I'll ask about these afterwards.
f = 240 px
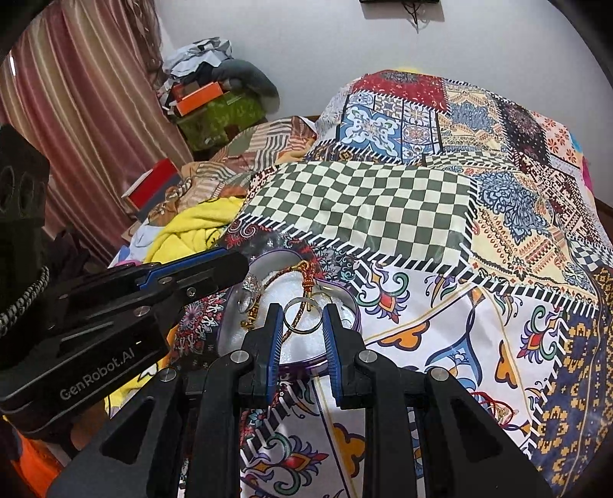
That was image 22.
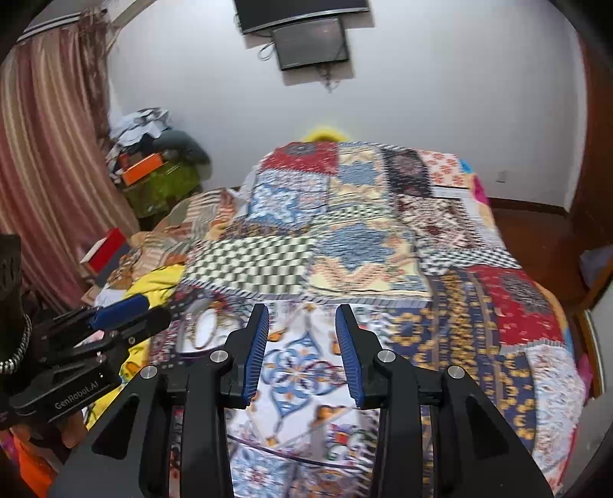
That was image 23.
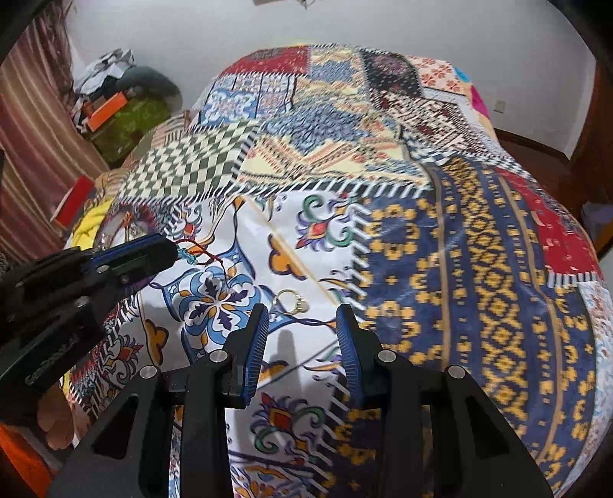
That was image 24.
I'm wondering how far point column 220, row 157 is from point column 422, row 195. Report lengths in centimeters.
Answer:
19.3 cm
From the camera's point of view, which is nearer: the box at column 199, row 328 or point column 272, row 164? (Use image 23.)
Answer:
The box at column 199, row 328
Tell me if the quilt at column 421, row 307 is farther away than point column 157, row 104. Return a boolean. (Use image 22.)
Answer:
False
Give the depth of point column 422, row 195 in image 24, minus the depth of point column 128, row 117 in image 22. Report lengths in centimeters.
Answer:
-92.4 cm
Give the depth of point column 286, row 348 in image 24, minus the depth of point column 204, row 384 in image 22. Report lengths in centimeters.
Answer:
8.1 cm
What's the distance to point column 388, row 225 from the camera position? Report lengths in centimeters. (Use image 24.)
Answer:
16.1 cm
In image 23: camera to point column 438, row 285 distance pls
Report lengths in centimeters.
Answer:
28.3 cm
